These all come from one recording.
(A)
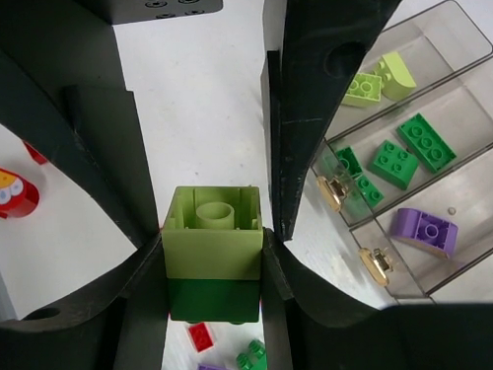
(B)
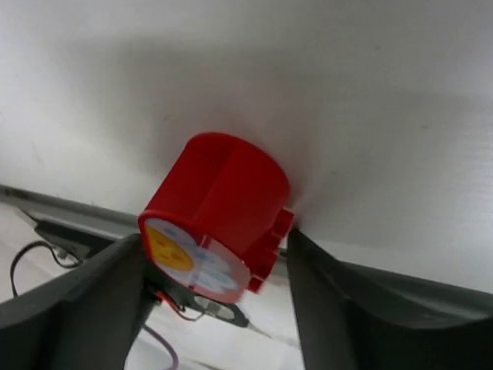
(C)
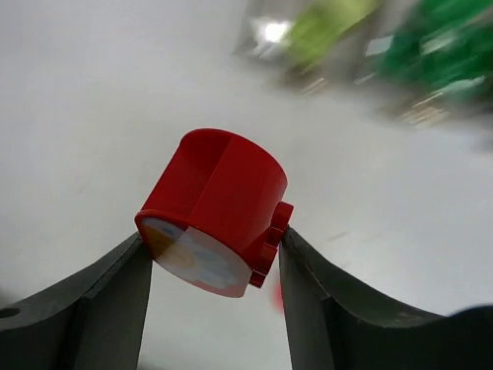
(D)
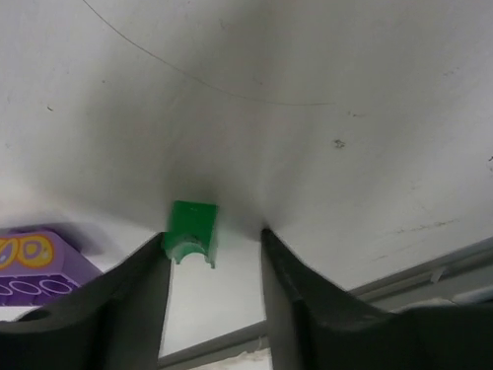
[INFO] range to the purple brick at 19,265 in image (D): 0.145 metres
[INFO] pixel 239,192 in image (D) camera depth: 0.126 metres
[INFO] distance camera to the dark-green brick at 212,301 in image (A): 0.138 metres
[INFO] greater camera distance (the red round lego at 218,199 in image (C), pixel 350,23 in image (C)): Pixel 350,23 in image (C)
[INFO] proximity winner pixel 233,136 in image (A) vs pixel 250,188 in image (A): Pixel 250,188 in image (A)
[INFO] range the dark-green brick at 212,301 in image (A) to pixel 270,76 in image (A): 0.084 metres
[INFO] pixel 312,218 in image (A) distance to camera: 0.410 metres
